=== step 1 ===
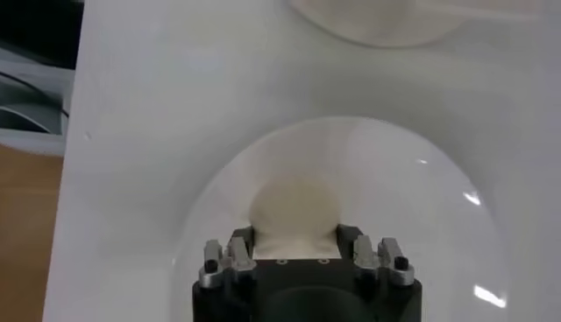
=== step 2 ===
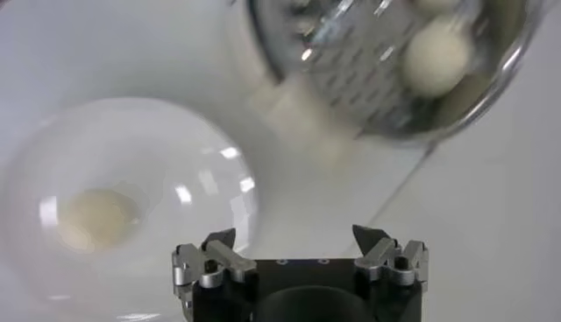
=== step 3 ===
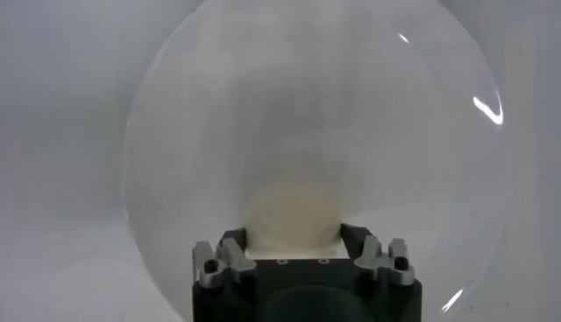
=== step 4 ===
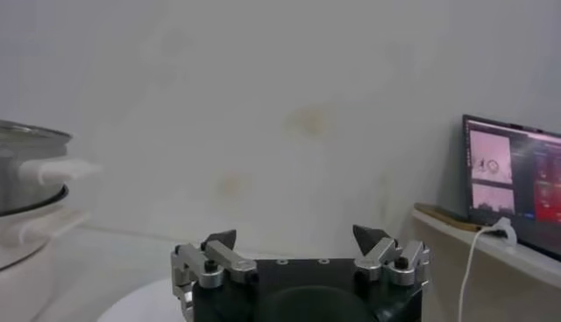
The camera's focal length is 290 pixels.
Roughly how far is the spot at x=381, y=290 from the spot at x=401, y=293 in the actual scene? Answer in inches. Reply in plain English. The spot at x=381, y=290 and the spot at x=401, y=293 are 0.4 inches apart.
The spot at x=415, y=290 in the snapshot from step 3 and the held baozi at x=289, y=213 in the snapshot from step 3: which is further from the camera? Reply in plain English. For the spot at x=415, y=290 in the snapshot from step 3 versus the held baozi at x=289, y=213 in the snapshot from step 3, the deeper object is the held baozi at x=289, y=213 in the snapshot from step 3.
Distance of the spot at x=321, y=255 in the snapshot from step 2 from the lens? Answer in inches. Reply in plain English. The depth of the spot at x=321, y=255 in the snapshot from step 2 is 11.6 inches.
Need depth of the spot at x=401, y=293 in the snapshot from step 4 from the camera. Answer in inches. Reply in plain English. The range from the camera to the spot at x=401, y=293 in the snapshot from step 4 is 5.3 inches.
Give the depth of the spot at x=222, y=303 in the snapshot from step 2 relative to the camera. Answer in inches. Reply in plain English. The distance from the camera to the spot at x=222, y=303 in the snapshot from step 2 is 5.1 inches.
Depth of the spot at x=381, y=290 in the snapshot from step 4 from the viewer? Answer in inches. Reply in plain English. The camera's distance to the spot at x=381, y=290 in the snapshot from step 4 comes out to 5.3 inches.
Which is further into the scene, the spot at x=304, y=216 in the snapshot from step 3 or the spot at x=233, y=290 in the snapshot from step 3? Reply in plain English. Between the spot at x=304, y=216 in the snapshot from step 3 and the spot at x=233, y=290 in the snapshot from step 3, the more distant from the lens is the spot at x=304, y=216 in the snapshot from step 3.
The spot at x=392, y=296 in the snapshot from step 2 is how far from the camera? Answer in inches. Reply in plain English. The spot at x=392, y=296 in the snapshot from step 2 is at a depth of 5.2 inches.
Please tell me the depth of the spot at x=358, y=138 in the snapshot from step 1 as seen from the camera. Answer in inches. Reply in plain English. From where the picture was taken, the spot at x=358, y=138 in the snapshot from step 1 is about 8.7 inches away.
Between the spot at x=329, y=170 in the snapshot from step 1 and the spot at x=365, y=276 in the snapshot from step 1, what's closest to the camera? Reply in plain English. Out of the spot at x=329, y=170 in the snapshot from step 1 and the spot at x=365, y=276 in the snapshot from step 1, closest to the camera is the spot at x=365, y=276 in the snapshot from step 1.
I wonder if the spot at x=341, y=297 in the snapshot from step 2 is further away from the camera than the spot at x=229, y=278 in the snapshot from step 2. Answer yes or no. No.
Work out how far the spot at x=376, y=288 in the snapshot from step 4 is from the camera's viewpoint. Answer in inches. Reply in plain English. Along the camera's viewing axis, the spot at x=376, y=288 in the snapshot from step 4 is 5.4 inches out.
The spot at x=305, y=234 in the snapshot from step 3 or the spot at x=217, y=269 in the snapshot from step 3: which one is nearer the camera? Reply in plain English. Between the spot at x=217, y=269 in the snapshot from step 3 and the spot at x=305, y=234 in the snapshot from step 3, the nearer to the camera turns out to be the spot at x=217, y=269 in the snapshot from step 3.
